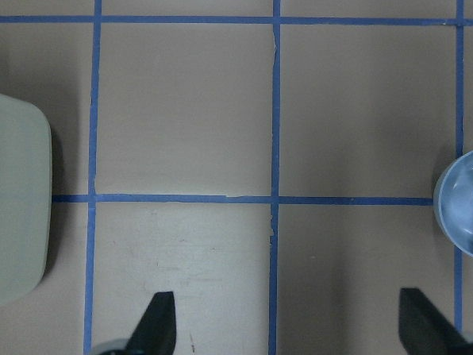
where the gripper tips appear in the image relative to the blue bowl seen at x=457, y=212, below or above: below
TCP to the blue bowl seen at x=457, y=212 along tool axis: 31.4 cm
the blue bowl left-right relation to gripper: right
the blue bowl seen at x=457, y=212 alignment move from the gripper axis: 24.5 cm to the right and 3.8 cm down
